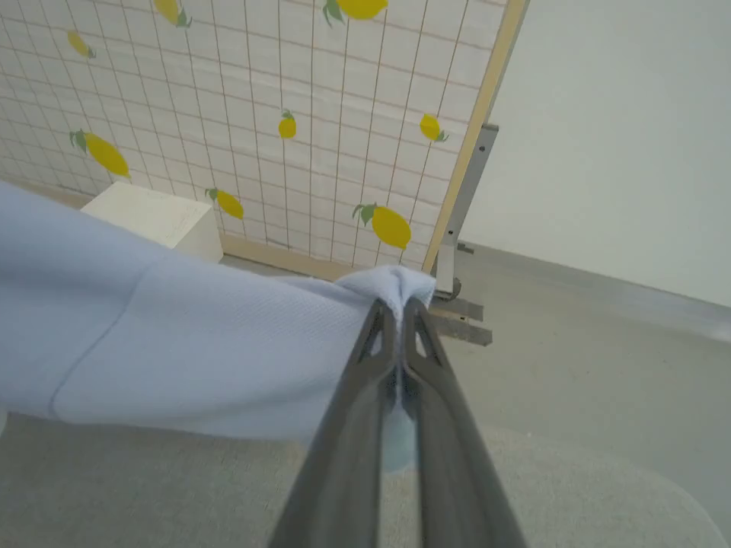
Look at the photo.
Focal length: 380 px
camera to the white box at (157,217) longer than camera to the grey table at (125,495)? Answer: Yes
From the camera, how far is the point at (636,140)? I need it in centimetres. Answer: 67.8
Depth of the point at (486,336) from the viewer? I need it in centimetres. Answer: 84.3
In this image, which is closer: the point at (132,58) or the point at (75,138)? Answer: point at (132,58)
